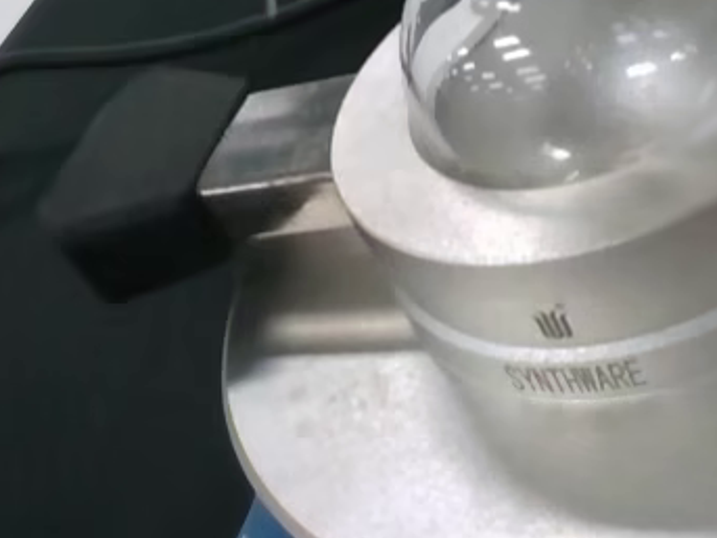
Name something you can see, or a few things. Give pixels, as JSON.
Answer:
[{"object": "clear round-bottom flask", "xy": [580, 15]}]

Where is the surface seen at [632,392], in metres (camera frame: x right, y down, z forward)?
(0.036, 0.016, 0.166)

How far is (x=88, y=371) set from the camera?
0.388 meters

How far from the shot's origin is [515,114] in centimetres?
16.3

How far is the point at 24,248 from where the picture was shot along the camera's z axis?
45.7cm

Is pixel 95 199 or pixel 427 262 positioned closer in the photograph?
pixel 427 262

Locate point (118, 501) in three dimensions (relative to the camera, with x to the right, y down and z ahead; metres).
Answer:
(-0.064, 0.062, 0.341)

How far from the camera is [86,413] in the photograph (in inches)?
14.72

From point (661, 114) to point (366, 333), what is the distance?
0.208 feet

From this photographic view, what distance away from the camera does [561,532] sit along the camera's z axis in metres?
0.157

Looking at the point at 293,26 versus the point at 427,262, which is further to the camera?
the point at 293,26

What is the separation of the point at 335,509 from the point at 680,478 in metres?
0.048

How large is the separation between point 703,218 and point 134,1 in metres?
0.454

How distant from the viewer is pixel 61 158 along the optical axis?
0.491 meters

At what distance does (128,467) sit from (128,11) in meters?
0.270

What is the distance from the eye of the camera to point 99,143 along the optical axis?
22.6 cm

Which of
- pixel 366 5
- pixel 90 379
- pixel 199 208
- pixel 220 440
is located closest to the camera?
pixel 199 208

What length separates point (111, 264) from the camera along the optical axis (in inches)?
8.38
